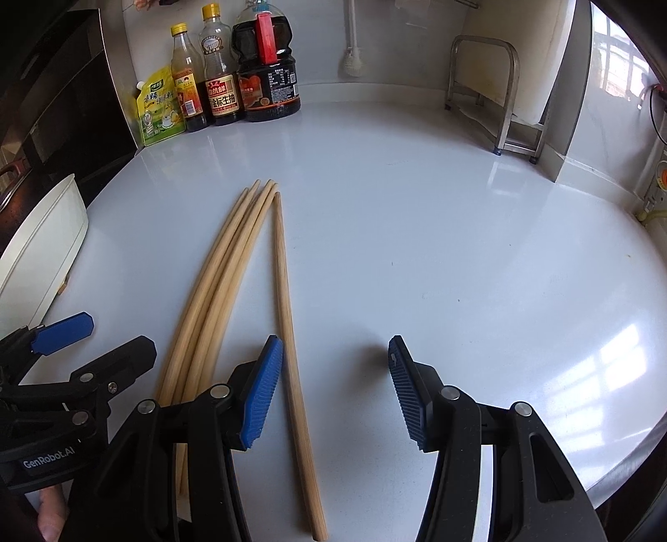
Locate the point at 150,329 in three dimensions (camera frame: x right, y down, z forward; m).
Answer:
(-0.125, 0.031, 0.139)

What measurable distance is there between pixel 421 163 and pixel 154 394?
0.304 m

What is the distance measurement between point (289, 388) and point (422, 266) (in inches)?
4.30

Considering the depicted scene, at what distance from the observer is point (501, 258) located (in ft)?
0.523

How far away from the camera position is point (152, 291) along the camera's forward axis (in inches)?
6.25

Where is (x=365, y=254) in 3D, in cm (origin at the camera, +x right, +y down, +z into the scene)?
(2.0, -1.9, 16.6)

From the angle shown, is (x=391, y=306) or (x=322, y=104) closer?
(x=391, y=306)

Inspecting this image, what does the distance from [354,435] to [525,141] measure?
0.410m

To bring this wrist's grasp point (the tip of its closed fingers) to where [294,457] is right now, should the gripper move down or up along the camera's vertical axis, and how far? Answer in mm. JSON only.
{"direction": "down", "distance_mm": 44}

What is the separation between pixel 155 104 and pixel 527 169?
704mm

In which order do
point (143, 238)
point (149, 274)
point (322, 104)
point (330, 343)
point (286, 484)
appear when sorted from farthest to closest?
point (322, 104) → point (143, 238) → point (149, 274) → point (330, 343) → point (286, 484)

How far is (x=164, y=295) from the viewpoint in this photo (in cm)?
15.6

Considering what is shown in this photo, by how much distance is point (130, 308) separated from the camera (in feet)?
0.494

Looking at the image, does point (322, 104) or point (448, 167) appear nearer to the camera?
point (448, 167)

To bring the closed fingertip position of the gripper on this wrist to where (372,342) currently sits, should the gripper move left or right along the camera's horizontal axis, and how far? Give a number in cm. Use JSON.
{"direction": "right", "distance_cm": 1.9}

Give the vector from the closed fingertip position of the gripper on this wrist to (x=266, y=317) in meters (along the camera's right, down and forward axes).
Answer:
(-0.040, -0.018, 0.013)

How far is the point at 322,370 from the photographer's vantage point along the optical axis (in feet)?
0.404

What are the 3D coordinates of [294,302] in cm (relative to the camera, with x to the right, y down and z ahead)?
(-2.3, 1.0, 14.8)

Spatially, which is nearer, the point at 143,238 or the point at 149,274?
the point at 149,274

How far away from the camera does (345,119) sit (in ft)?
1.085

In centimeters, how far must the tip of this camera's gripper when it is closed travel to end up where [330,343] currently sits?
0.7

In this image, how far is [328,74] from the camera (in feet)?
1.193

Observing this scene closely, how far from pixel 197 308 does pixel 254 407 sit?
0.294ft

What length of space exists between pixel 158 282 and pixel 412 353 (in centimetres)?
18.4

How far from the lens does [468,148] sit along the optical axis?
0.881 feet

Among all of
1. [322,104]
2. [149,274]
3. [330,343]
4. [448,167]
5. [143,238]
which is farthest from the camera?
[322,104]

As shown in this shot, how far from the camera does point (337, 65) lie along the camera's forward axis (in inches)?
13.76
